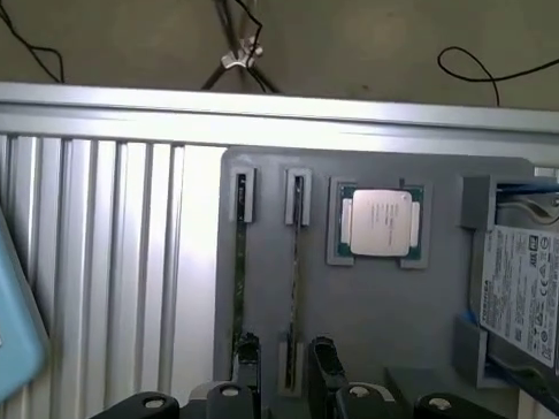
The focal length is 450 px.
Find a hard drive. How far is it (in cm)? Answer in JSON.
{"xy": [544, 305], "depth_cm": 21.0}
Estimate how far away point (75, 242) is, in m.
0.316
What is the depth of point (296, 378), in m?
0.288
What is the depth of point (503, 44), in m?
1.104
